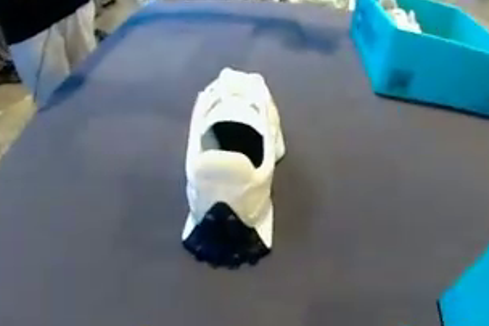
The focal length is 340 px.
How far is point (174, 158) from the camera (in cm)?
44.0
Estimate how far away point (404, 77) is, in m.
0.552
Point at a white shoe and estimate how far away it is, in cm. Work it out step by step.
Position in the image: (243, 110)
Edge pixels: (185, 162), (273, 174)
Apparent size = √((273 − 185)² + (174 − 162)²) = 89 px
True size ≈ 7.9 cm
Depth = focal length × true size ÷ apparent size = 340 × 7.9 ÷ 89 = 30.2 cm
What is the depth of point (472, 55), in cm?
49.5
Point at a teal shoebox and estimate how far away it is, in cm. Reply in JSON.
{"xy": [454, 65], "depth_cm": 51.6}
